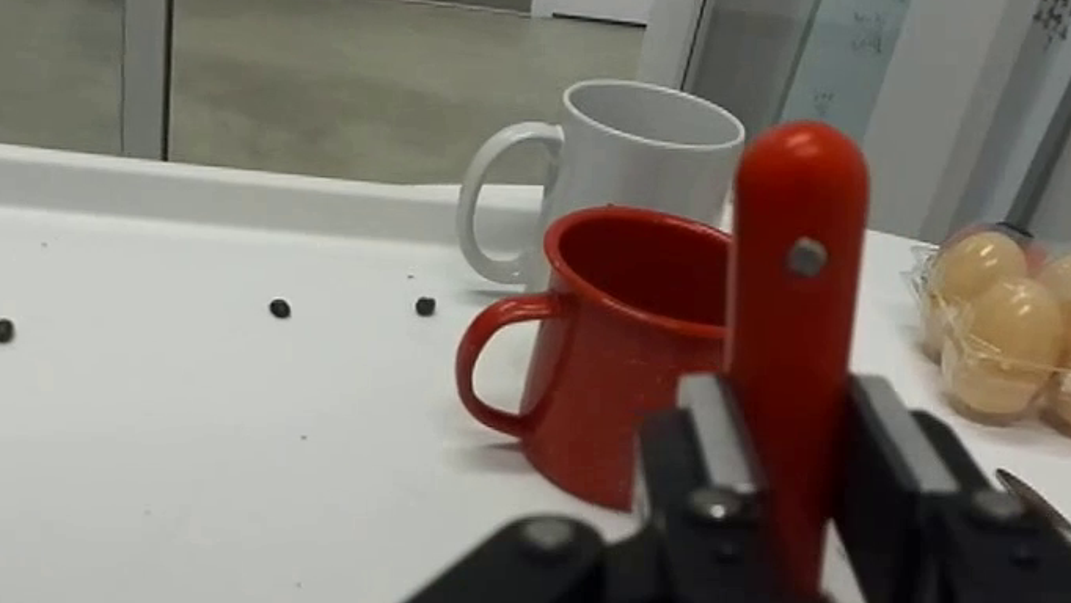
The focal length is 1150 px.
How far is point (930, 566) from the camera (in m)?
0.130
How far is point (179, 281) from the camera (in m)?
0.473
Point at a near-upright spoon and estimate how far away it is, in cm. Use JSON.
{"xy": [790, 330], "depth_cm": 16.0}
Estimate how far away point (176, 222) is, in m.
0.513
